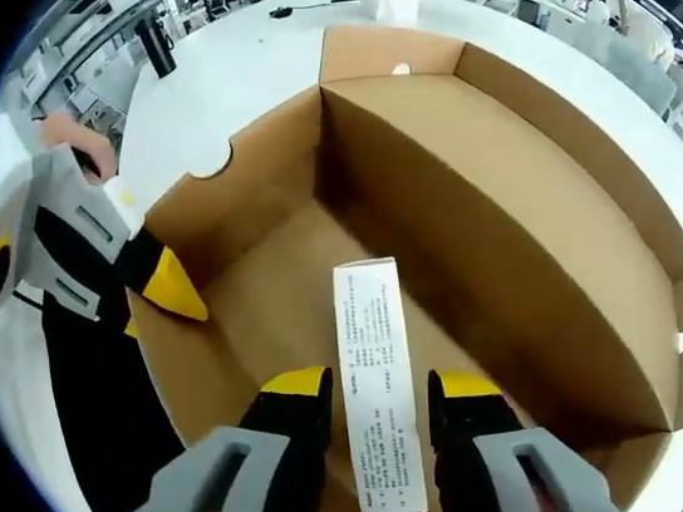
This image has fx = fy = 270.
[INFO] depth diff pixel (221, 183) - pixel (496, 213): 0.047 m
[INFO] true distance pixel (314, 360) to pixel (579, 260): 0.156 m
[INFO] pixel (314, 360) distance from lens: 0.158 m
[INFO] which nearer pixel (579, 260) vs pixel (388, 64): pixel (579, 260)
[INFO] camera depth of pixel (165, 152): 0.106 m
[INFO] pixel (496, 213) to pixel (221, 183) dist: 0.141 m
